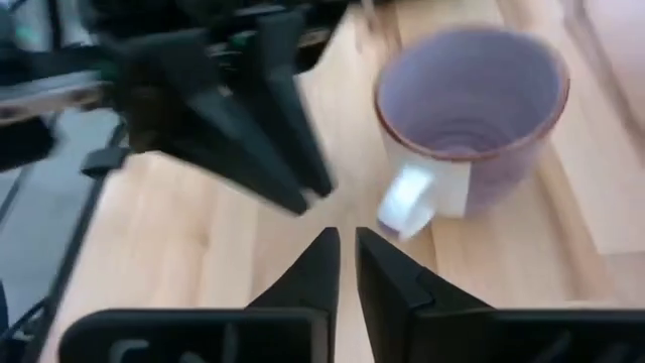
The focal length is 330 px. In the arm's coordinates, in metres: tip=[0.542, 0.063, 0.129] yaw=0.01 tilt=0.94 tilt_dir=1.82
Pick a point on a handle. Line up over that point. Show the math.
Handle: pixel (408, 205)
Going straight down, the gripper lands at: (395, 308)
Error right in the picture ≈ 0.019 m
Error up in the picture ≈ 0.032 m
Picture right, in the arm's axes = (cos(yaw), sin(yaw)) = (cos(0.01), sin(0.01)) = (1.000, 0.010)
Picture up, in the arm's axes = (-sin(yaw), cos(yaw)) = (-0.010, 1.000)
Move = error right * picture right + error up * picture up = 0.019 * (1.000, 0.010) + 0.032 * (-0.010, 1.000) = (0.019, 0.032) m
Target = tip + move = (0.542, 0.063) + (0.019, 0.032) = (0.561, 0.095) m
Distance to move = sqrt(0.019^2 + 0.032^2) = 0.037 m
Lined up before the move (within 0.02 m)? 0.037 >= 0.02, so no
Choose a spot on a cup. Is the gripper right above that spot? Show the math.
Cup: pixel (471, 91)
Going straight down, the gripper lands at: (395, 308)
Error right in the picture ≈ 0.065 m
Error up in the picture ≈ 0.108 m
Picture right, in the arm's axes = (cos(yaw), sin(yaw)) = (cos(0.01), sin(0.01)) = (1.000, 0.010)
Picture up, in the arm's axes = (-sin(yaw), cos(yaw)) = (-0.010, 1.000)
Move = error right * picture right + error up * picture up = 0.065 * (1.000, 0.010) + 0.108 * (-0.010, 1.000) = (0.064, 0.109) m
Target = tip + move = (0.542, 0.063) + (0.064, 0.109) = (0.606, 0.172) m
Distance to move = sqrt(0.064^2 + 0.109^2) = 0.126 m
Lined up (within 0.02 m)? 0.126 >= 0.02, so no
